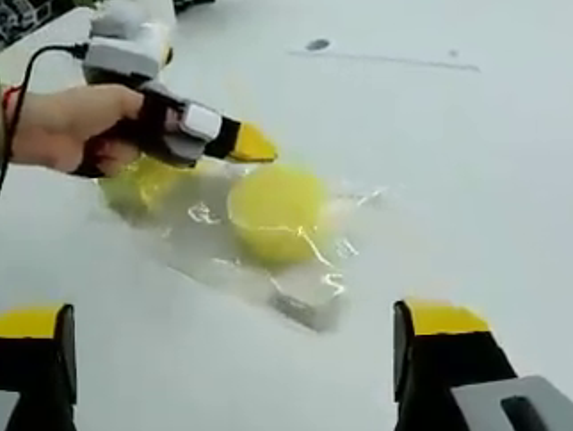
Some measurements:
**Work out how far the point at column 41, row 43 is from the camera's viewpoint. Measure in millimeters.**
1074 mm

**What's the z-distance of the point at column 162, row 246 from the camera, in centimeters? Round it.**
32 cm

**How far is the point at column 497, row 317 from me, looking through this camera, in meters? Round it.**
0.22 m

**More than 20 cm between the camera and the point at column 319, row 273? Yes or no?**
Yes

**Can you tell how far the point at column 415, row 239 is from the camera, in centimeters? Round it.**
28 cm

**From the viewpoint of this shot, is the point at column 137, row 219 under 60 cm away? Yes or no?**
Yes

